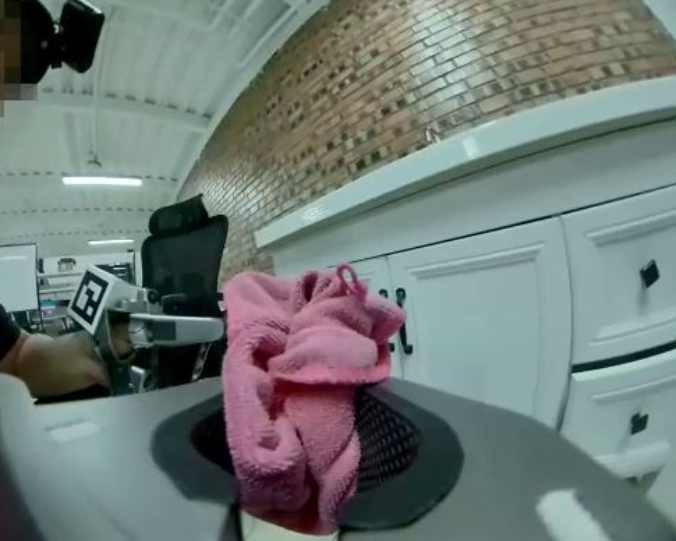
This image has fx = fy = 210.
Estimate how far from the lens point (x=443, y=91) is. 64.5 centimeters
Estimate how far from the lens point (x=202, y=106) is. 182.5 centimeters
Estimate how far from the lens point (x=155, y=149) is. 214.2 centimeters
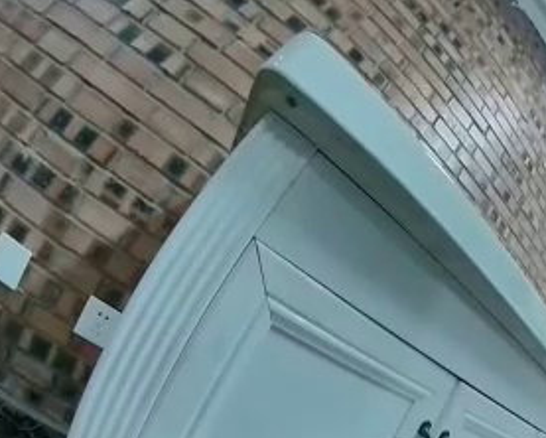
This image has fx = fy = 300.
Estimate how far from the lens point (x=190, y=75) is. 70.6 centimeters
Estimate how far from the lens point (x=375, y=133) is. 21.4 centimeters
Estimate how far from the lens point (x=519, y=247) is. 91.5 centimeters
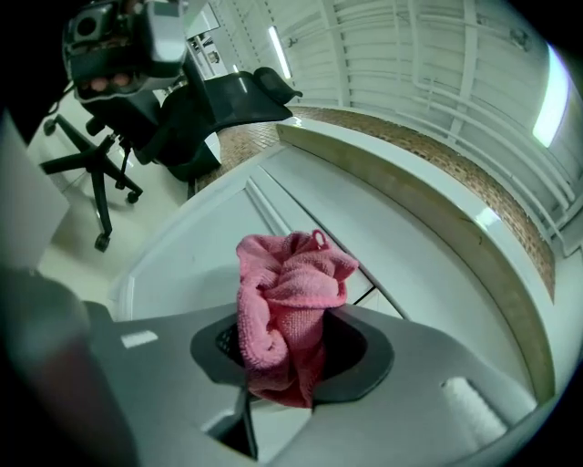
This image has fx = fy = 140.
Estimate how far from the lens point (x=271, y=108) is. 56.0 centimeters
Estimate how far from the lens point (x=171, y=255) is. 19.9 centimeters
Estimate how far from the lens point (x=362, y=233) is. 13.7 centimeters
